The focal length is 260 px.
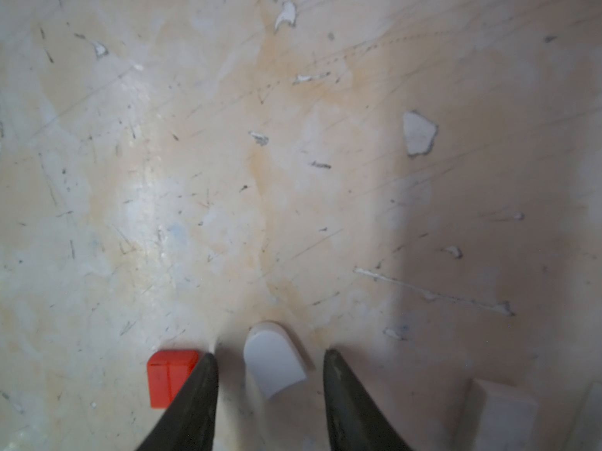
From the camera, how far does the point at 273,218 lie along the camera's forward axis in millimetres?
90

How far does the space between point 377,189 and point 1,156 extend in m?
0.132

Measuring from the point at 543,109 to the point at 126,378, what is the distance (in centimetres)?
17.1

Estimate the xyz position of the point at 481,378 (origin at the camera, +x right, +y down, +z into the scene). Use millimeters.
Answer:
(65, 52, 107)

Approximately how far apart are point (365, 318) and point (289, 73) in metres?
0.083

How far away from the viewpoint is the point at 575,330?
0.106 metres

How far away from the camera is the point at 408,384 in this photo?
0.104m

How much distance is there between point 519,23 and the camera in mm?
88

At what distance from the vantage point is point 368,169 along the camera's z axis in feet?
0.298

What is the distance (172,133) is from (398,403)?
0.124 m

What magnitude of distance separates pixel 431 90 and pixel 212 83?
7.2 centimetres

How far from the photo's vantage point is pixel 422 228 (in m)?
0.096

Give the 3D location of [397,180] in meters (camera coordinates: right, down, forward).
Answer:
(0.032, -0.014, 0.092)

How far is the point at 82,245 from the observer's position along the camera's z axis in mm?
86

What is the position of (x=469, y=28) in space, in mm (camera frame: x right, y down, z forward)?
(52, -58, 87)

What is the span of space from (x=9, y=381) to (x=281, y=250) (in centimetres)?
11.8

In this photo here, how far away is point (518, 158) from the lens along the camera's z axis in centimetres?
9.5

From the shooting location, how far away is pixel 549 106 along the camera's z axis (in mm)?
93
